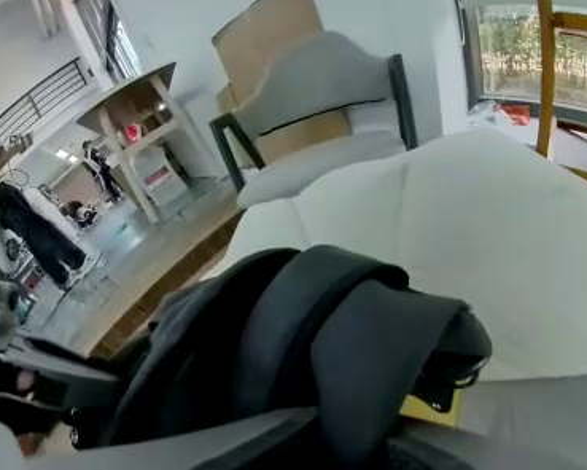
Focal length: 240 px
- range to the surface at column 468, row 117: 665 millimetres
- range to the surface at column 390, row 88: 615 millimetres
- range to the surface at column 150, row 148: 1738 millimetres
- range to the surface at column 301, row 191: 545 millimetres
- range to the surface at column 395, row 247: 435 millimetres
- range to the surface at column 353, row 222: 474 millimetres
